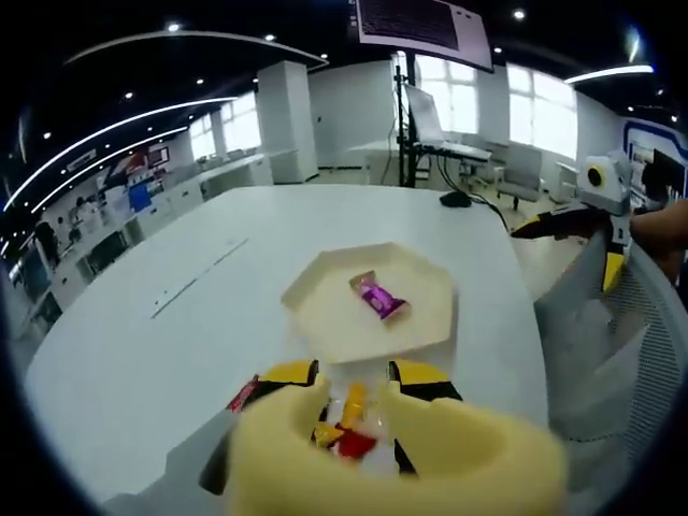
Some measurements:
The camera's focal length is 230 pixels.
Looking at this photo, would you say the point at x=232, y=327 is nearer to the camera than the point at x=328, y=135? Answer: Yes
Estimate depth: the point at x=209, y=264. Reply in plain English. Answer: Depth: 0.40 metres.
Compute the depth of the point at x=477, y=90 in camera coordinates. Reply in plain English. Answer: Somewhere near 2.78 metres.
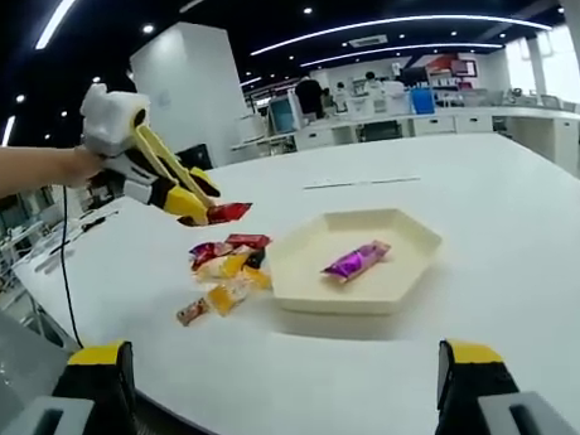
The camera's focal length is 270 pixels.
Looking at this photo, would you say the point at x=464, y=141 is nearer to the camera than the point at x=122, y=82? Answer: Yes
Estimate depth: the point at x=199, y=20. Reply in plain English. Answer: Depth: 2.83 metres.
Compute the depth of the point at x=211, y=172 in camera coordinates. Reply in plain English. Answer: Somewhere near 1.39 metres.
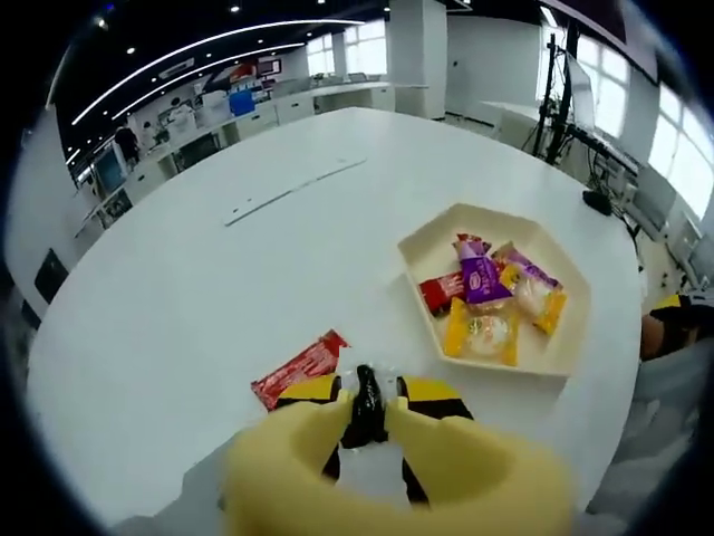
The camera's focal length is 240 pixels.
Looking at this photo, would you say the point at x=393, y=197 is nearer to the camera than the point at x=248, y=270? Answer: No
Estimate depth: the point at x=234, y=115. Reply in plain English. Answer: Depth: 1.58 metres.
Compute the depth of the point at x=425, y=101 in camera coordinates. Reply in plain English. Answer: Somewhere near 3.07 metres.
